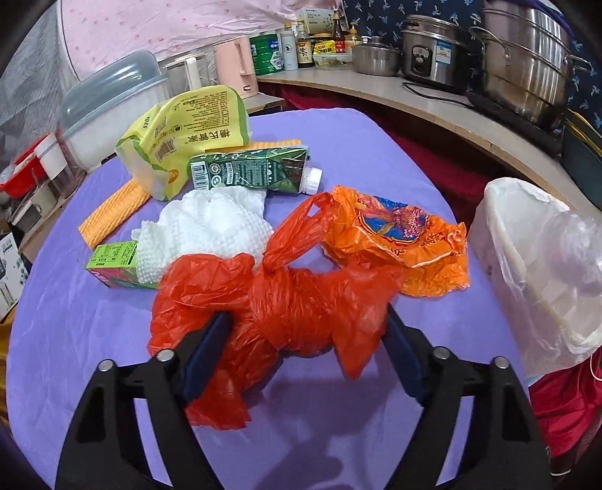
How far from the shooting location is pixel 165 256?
13.4 cm

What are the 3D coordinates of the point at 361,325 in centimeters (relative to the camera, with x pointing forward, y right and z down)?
(9.9, 2.7, 3.7)

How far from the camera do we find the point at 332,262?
17.5cm

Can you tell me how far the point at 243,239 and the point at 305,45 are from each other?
1031 millimetres

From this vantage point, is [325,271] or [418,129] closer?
[325,271]

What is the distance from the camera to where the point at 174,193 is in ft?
0.82

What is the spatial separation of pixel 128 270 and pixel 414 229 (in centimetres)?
22.1

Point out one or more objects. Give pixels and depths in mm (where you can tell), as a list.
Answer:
- purple table [358,151]: 292 mm
- knotted red plastic bag [286,302]: 105 mm
- lidded plastic container [109,98]
- orange wrapper [399,238]: 162 mm
- small green box [111,256]: 142 mm
- yellow-green pouch [188,128]: 215 mm

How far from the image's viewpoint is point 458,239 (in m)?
0.14

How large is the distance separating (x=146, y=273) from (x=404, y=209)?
0.707ft

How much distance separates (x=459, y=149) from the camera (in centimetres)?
38.5

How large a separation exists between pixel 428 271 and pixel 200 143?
0.26m

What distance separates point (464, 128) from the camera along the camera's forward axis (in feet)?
0.94

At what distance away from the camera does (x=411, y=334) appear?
0.08 metres

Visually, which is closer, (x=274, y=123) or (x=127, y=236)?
(x=127, y=236)

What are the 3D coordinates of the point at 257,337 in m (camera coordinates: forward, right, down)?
(0.105, -0.022, 0.045)

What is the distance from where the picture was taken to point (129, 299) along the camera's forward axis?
0.519ft

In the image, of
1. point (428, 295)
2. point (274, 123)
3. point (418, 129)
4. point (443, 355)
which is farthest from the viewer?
point (418, 129)
